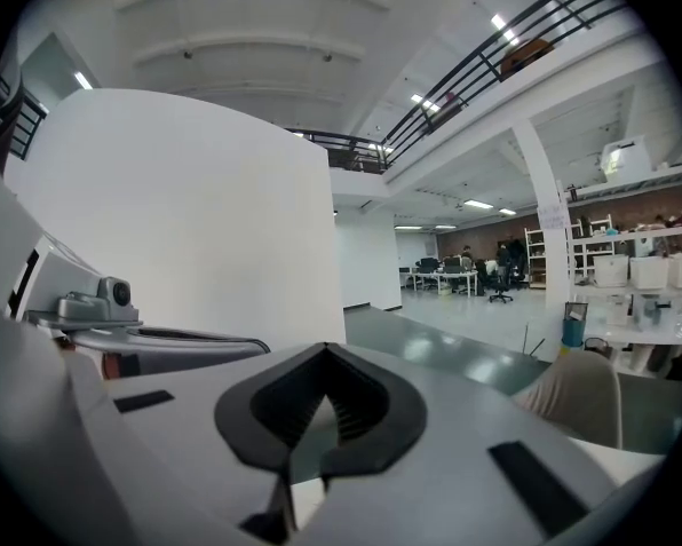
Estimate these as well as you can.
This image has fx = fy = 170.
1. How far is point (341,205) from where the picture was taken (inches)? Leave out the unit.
164.0
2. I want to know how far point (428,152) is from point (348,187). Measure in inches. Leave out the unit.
55.3
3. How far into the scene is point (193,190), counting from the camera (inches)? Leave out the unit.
28.5
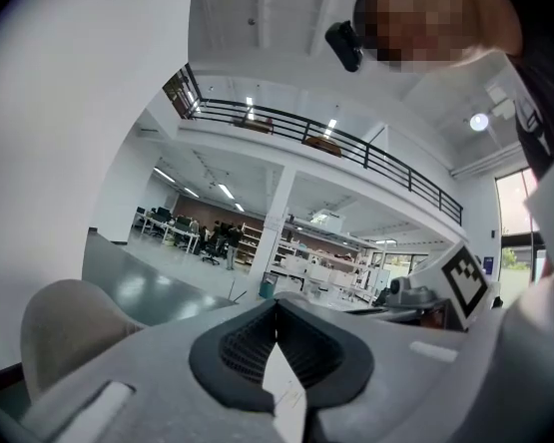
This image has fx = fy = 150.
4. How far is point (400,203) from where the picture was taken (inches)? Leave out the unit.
98.5
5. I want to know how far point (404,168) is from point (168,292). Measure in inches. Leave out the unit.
210.2
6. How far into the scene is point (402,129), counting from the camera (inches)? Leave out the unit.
122.6
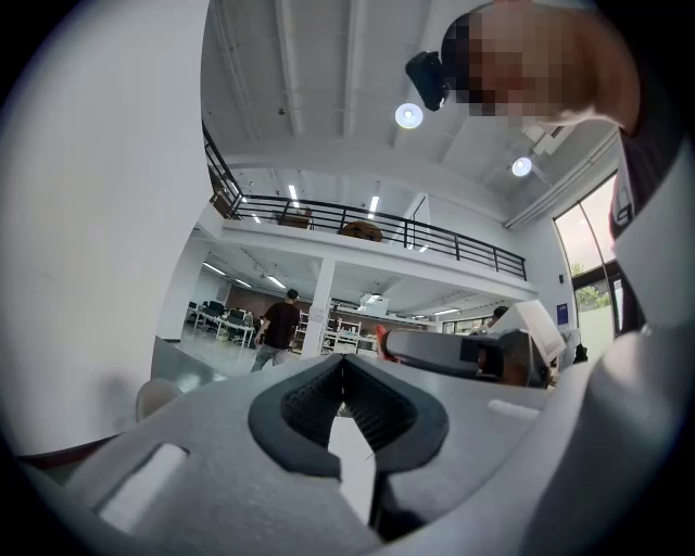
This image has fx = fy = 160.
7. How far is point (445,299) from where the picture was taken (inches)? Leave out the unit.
179.5
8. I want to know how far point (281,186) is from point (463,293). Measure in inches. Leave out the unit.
301.6
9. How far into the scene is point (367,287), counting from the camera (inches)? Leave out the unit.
190.8
